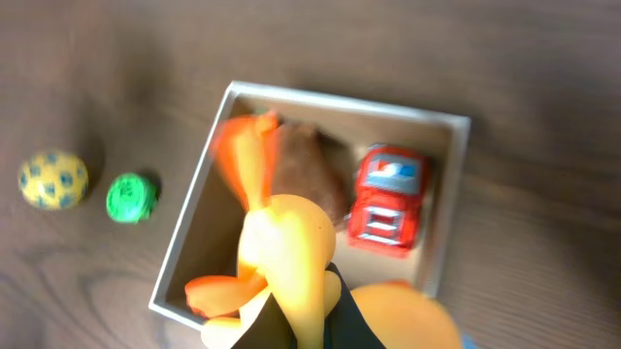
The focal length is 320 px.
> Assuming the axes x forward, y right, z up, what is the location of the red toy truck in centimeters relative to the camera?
24.0, 6.4, -0.5
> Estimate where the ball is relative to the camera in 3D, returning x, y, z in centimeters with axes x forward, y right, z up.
34.9, -28.6, -0.2
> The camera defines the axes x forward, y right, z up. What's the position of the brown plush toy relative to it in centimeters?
26.0, -0.2, -0.2
